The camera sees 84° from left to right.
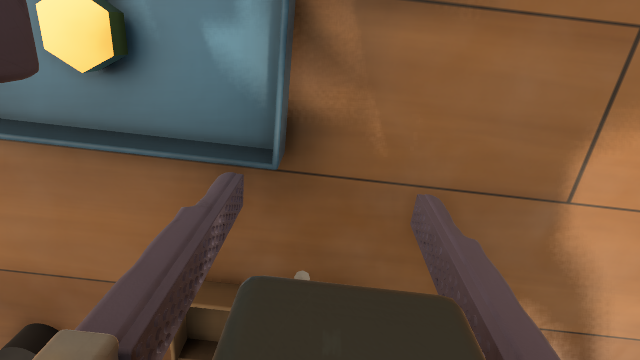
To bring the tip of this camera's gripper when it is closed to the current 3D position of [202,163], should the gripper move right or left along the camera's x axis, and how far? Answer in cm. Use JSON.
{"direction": "left", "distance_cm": 6.9}

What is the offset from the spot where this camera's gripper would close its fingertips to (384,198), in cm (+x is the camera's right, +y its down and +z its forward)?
(3.2, 0.1, 3.0)

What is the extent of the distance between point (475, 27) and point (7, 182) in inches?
10.40

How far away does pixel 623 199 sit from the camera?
0.634ft

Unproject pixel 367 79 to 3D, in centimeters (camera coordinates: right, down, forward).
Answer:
(2.3, -4.9, 17.4)

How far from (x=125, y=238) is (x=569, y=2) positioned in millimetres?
263

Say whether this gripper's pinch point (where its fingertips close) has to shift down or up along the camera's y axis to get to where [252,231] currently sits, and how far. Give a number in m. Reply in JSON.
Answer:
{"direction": "down", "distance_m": 0.021}

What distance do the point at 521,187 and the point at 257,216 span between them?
148 mm

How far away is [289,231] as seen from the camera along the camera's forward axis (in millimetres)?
208

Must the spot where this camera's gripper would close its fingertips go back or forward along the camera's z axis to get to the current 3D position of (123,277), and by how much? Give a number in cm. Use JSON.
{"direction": "back", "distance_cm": 7.7}

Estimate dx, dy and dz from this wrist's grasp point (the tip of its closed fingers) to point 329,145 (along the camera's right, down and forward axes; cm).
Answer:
(0.1, -2.8, 1.9)

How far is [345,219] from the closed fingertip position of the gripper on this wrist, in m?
0.04

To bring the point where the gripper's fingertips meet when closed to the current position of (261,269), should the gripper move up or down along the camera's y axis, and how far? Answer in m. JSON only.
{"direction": "down", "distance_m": 0.046}

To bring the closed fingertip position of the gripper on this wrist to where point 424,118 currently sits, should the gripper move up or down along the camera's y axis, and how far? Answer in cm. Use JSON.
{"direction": "up", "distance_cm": 4.1}

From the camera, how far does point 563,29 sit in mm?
162

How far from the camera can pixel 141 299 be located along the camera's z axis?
85 mm

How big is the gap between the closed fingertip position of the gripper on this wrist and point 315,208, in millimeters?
35

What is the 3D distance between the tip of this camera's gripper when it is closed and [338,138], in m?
0.04

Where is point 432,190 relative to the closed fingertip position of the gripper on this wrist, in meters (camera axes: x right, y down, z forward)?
(0.058, -0.004, 0.027)

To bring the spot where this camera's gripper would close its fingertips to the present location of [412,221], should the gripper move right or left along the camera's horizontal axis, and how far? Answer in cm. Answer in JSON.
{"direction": "right", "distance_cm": 3.9}
